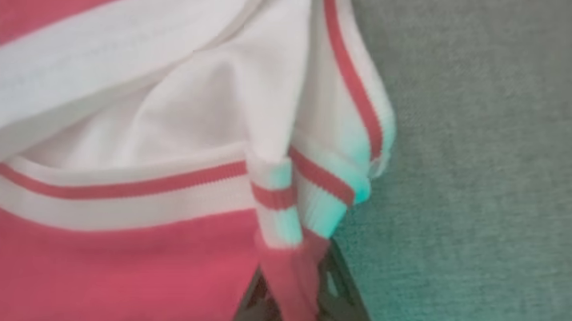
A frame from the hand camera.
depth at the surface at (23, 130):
109 millimetres
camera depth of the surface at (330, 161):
100 millimetres
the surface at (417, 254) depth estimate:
114 millimetres
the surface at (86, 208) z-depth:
107 millimetres
